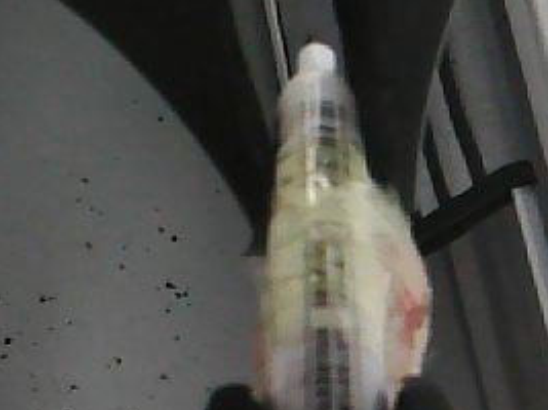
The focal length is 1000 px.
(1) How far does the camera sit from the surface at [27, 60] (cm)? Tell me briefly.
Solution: The surface at [27, 60] has a depth from the camera of 117.1 centimeters.
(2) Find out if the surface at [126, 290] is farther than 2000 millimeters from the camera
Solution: no
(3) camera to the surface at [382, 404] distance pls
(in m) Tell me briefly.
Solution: The surface at [382, 404] has a depth from the camera of 0.110 meters.
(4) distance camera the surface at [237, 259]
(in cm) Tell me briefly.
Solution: Along the camera's viewing axis, the surface at [237, 259] is 115.5 centimeters out.
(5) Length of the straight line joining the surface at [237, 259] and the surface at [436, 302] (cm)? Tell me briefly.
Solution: The estimated distance from the surface at [436, 302] to the surface at [237, 259] is 56.4 centimeters.
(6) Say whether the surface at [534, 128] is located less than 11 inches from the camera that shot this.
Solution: no
